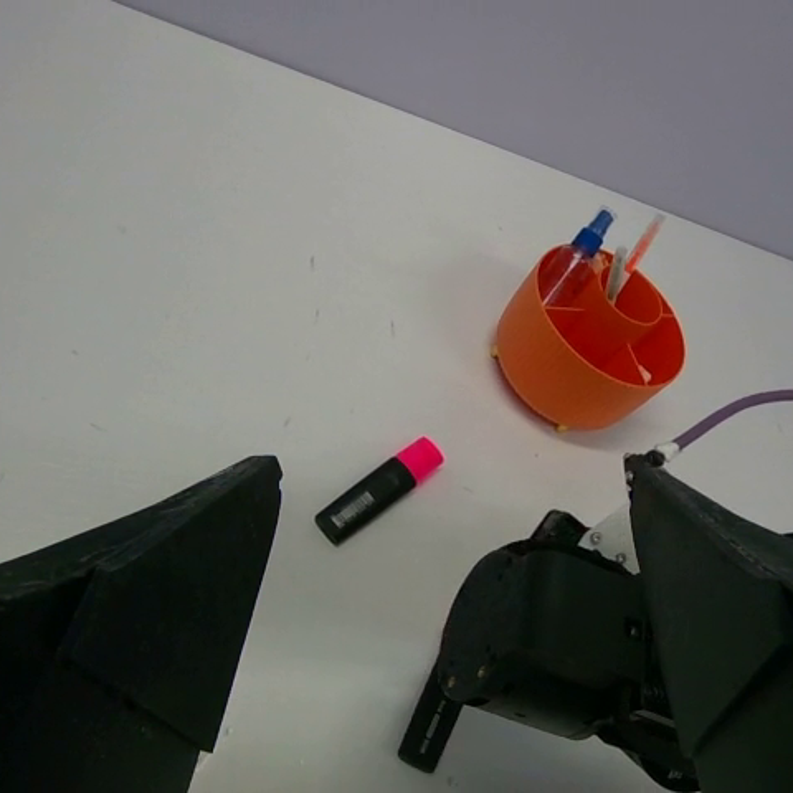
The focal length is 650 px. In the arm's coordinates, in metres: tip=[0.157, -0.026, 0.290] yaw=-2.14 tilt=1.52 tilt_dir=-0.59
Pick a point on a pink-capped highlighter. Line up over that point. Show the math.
Pink-capped highlighter: at (417, 461)
Where the gripper would land: (238, 704)
Error right in the image ≈ 0.086 m
Error up in the image ≈ 0.168 m
Image right, in the arm's axes = (cos(yaw), sin(yaw)) = (cos(-2.14), sin(-2.14)) = (-0.539, -0.842)
Image up, in the arm's axes = (-sin(yaw), cos(yaw)) = (0.842, -0.539)
Move = error right · image right + error up · image up = 0.086 · (-0.539, -0.842) + 0.168 · (0.842, -0.539) = (0.095, -0.163) m
Target = tip + move = (0.157, -0.026) + (0.095, -0.163) = (0.252, -0.189) m
Distance to move = √(0.095² + (-0.163)²) = 0.189 m
Lined up before the move (within 0.02 m)? 0.189 ≥ 0.02, so no
